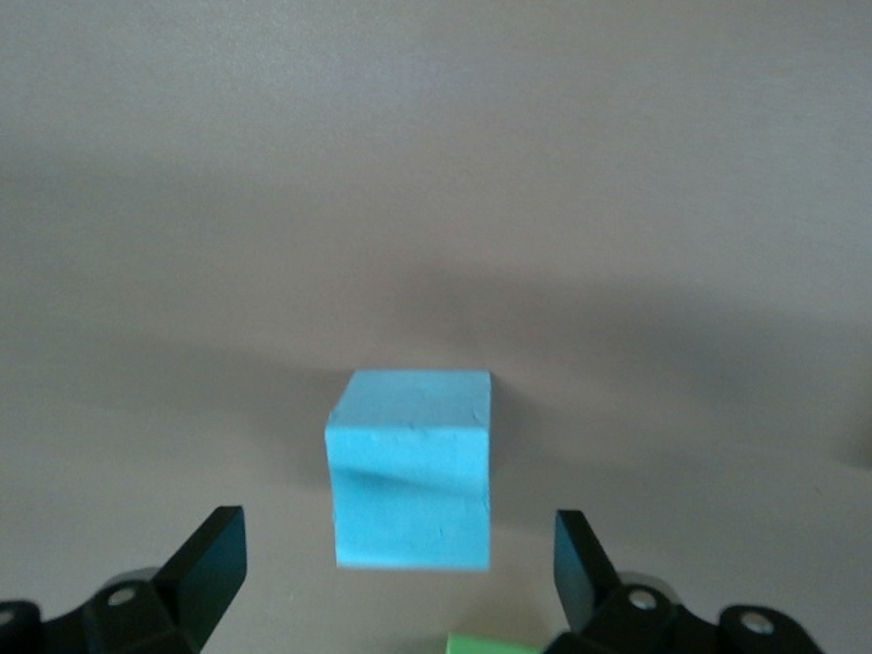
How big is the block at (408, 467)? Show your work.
Real size ≈ 7.9 cm
Opposite edges: (408, 371), (408, 567)
Apparent size = 567 - 371 = 196 px
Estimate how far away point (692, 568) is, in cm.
26.1
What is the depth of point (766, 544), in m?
0.254
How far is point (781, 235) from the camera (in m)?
0.211
